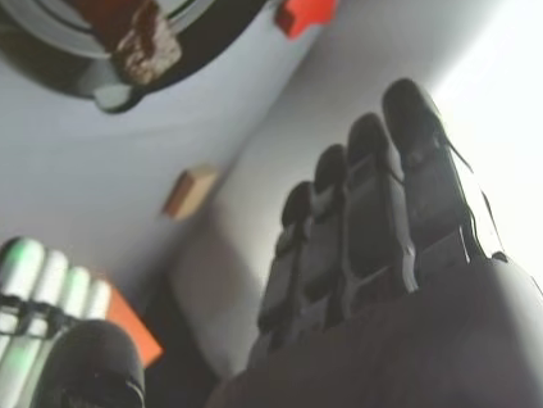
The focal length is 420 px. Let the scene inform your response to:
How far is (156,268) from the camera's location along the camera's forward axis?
0.536m

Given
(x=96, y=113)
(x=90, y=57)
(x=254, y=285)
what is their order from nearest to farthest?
(x=90, y=57)
(x=96, y=113)
(x=254, y=285)

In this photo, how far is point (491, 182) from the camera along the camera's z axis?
0.343 meters

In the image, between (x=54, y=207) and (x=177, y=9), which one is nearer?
(x=177, y=9)

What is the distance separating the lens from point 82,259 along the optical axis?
15.38 inches

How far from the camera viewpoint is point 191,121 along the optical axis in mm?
336

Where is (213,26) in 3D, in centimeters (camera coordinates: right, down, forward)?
(-3.2, -9.7, 25.3)

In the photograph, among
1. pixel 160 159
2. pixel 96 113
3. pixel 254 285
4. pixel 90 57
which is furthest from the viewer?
pixel 254 285

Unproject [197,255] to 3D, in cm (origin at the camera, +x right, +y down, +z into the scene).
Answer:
(-9.2, 6.5, 53.1)

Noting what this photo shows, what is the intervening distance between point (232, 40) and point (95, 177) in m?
0.137

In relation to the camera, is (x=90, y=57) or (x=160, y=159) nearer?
(x=90, y=57)

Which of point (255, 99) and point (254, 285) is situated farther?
point (254, 285)

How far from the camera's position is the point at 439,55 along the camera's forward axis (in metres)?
0.334

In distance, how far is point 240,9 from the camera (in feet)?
0.827

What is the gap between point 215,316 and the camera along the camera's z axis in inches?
20.70

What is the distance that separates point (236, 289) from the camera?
509mm

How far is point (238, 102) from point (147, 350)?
9.74 inches

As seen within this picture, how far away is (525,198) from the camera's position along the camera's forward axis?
333 millimetres

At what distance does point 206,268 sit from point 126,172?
22.3cm

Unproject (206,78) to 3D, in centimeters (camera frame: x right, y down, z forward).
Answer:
(-4.4, -8.4, 30.8)

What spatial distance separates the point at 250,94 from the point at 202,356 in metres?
0.344

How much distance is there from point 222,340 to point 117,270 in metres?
0.156

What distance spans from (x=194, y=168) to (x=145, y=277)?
20.9cm
